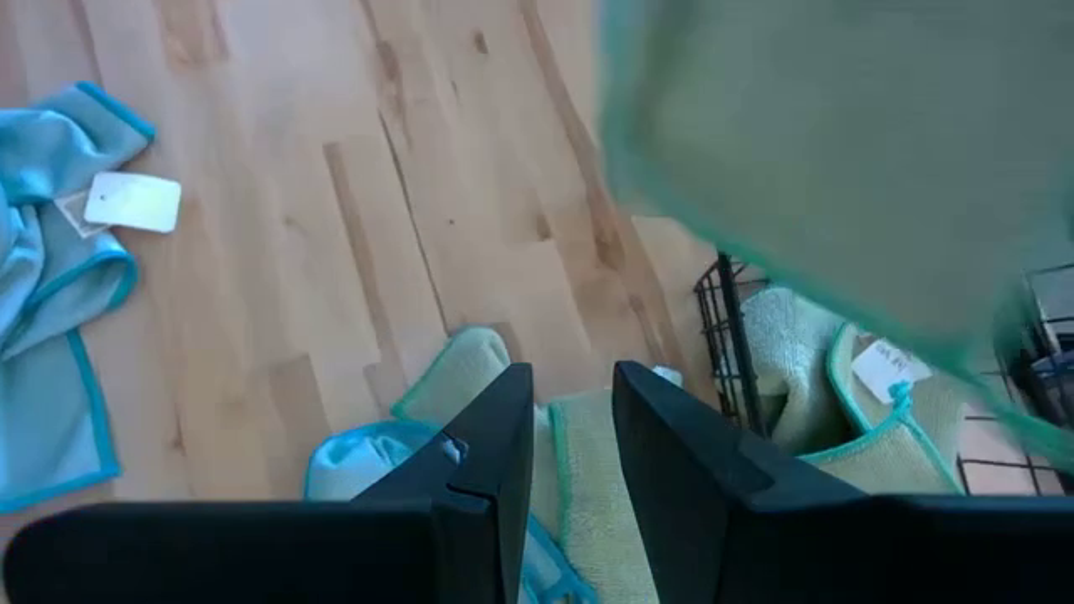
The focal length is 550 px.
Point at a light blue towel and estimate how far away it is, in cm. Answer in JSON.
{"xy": [69, 275], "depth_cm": 33.2}
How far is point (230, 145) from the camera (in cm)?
37.0
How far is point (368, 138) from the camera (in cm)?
37.6
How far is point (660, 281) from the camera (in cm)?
37.0
